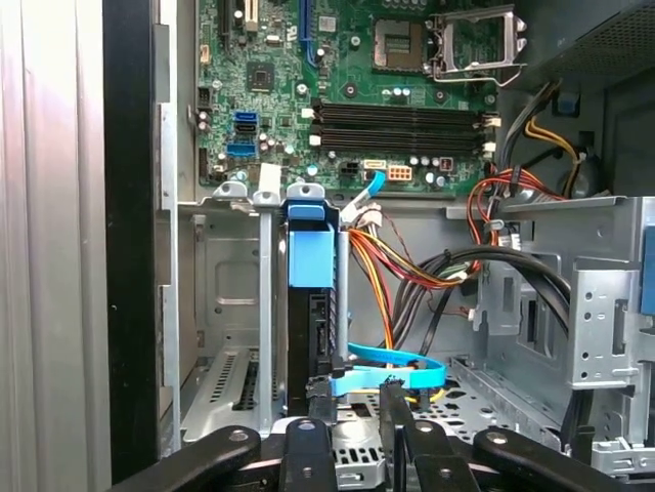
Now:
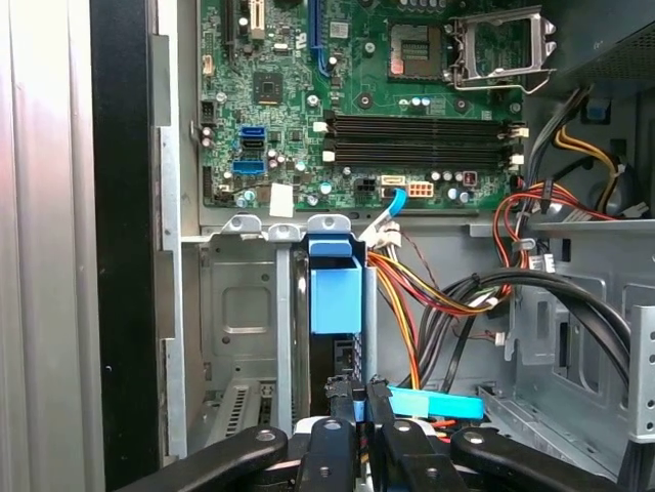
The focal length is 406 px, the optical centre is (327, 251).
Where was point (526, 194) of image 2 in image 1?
[497, 178]
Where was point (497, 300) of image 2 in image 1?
[467, 275]
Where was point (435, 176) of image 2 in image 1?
[413, 161]
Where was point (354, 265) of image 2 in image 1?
[328, 229]
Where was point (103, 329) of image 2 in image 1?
[110, 274]
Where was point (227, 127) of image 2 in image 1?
[222, 112]
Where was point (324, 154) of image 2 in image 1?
[311, 138]
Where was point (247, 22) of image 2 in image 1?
[241, 14]
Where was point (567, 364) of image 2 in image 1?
[534, 339]
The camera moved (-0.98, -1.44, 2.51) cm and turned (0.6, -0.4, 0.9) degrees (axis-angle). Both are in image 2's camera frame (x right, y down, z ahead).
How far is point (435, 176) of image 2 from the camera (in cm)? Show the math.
In image 1: (413, 161)
Lens distortion: small
Corrected for the turn = (413, 161) rotated by (-0.6, 0.4, -0.9) degrees = (414, 164)
Disparity in x = 414 - 435 = -21 px
Pixels from centre = 414 - 327 = 87 px
Depth = (focal length × move right - pixels from centre × move ahead) / disparity = (406 × (-0.98) - 87 × 2.51) / (-21) = (-397.88 - 218.37) / (-21) = -616.25 / (-21) = 29.3 cm
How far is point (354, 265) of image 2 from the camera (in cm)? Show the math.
In image 1: (328, 229)
Lens distortion: small
Corrected for the turn = (328, 229) rotated by (-0.6, 0.4, -0.9) degrees = (331, 233)
Disparity in y = 233 - 265 = -32 px
Pixels from centre = 233 - 251 = -18 px
Depth = (focal length × move down - pixels from centre × move ahead) / disparity = (406 × (-1.44) - (-18) × 2.51) / (-32) = (-584.64 - (-45.18)) / (-32) = -539.46 / (-32) = 16.9 cm
